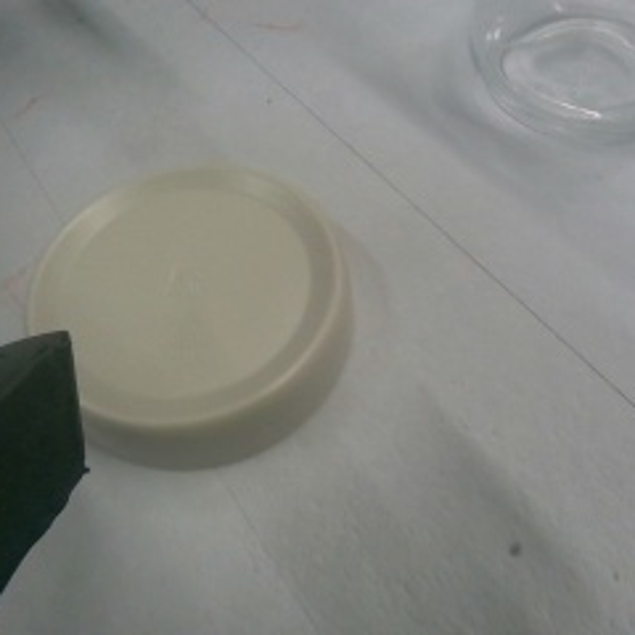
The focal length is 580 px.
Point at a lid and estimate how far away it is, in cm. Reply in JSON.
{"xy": [194, 287], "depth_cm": 14.6}
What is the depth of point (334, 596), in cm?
12.4
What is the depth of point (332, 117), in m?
0.204
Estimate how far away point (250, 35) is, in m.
0.231
